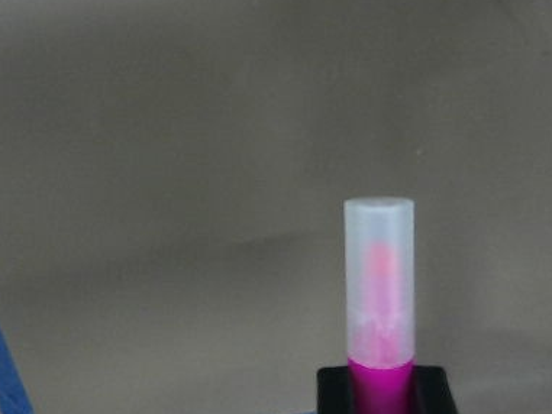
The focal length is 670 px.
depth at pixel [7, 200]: 21.1 centimetres.
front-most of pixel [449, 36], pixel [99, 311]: Pixel [449, 36].
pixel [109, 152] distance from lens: 20.1 centimetres.
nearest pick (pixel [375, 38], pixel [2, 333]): Pixel [375, 38].
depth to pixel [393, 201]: 15.2 centimetres.
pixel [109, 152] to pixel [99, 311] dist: 5.1 centimetres.
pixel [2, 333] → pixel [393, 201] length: 14.1 centimetres.
